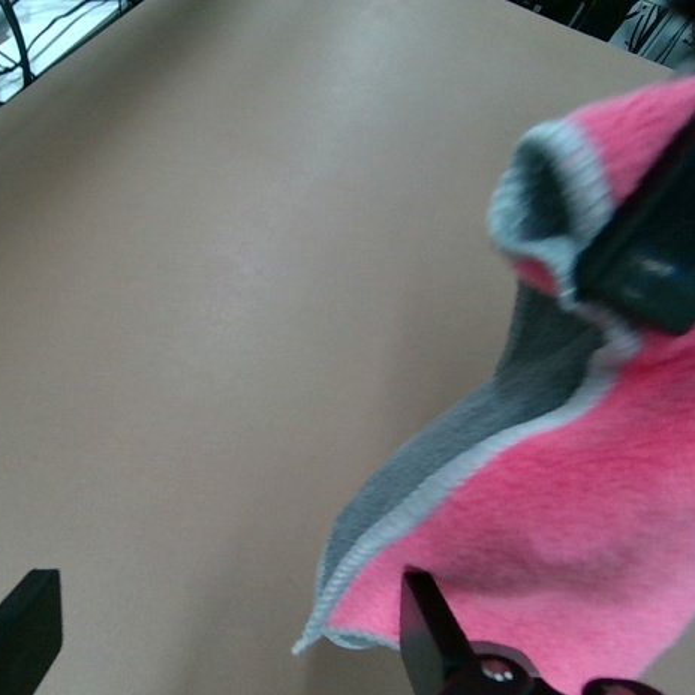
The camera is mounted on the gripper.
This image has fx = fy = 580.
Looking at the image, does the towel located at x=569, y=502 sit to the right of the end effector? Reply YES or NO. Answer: YES
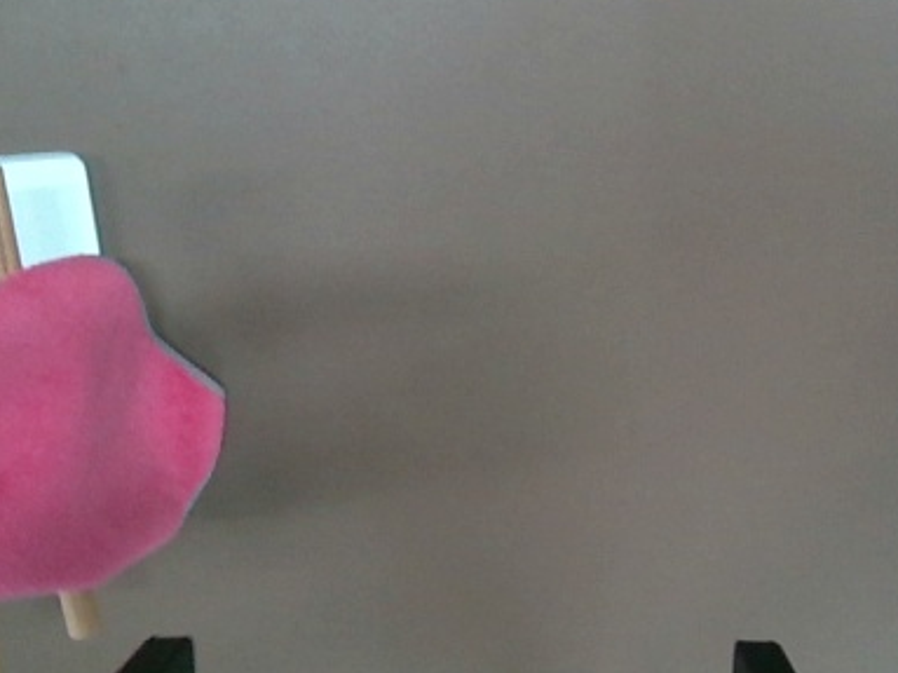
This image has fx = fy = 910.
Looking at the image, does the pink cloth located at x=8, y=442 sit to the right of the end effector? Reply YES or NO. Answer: NO
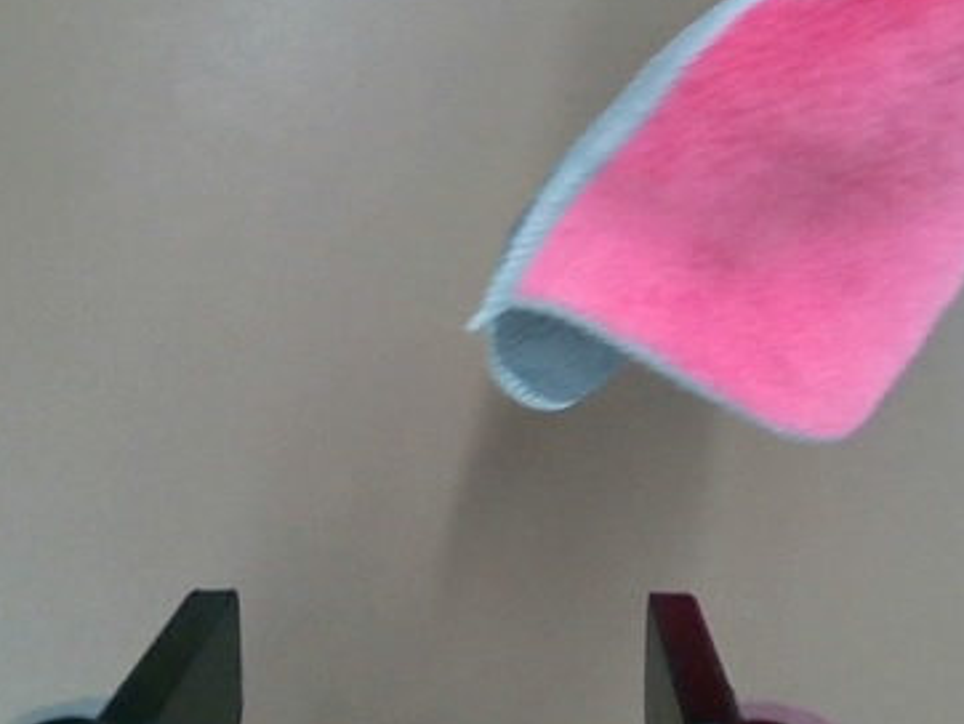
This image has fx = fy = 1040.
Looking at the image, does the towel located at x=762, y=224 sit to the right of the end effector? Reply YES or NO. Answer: YES
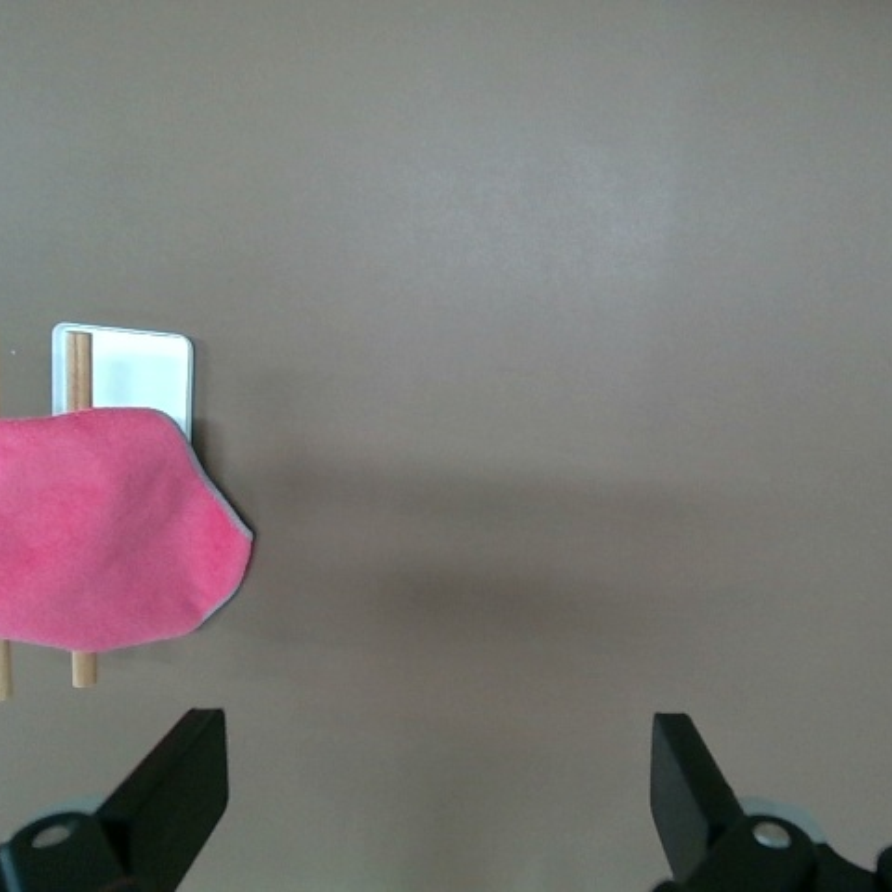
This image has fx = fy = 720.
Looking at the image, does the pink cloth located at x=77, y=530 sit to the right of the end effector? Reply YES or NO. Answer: NO
